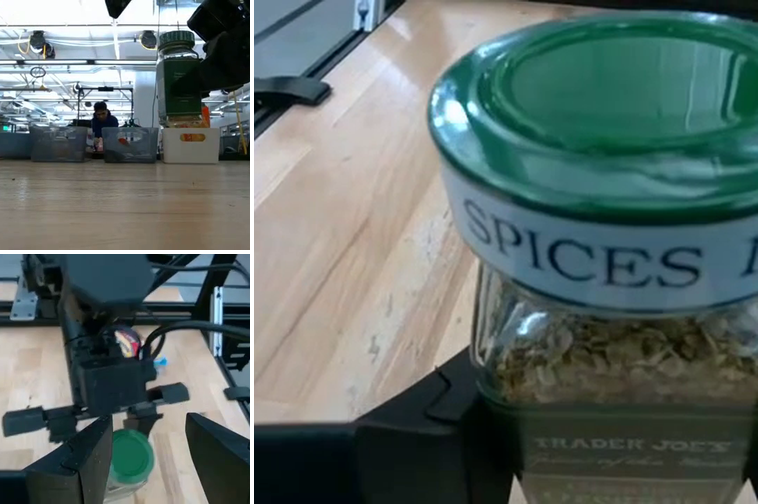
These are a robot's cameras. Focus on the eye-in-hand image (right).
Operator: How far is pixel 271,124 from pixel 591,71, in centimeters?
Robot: roughly 36.1 cm
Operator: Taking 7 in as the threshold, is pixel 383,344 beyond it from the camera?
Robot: yes
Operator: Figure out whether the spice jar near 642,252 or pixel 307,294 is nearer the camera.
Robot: the spice jar near 642,252
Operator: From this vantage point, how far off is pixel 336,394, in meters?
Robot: roughly 0.209 m
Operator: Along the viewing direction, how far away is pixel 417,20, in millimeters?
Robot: roughly 474 mm
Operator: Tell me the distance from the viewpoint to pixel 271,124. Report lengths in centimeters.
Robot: roughly 36.0 cm
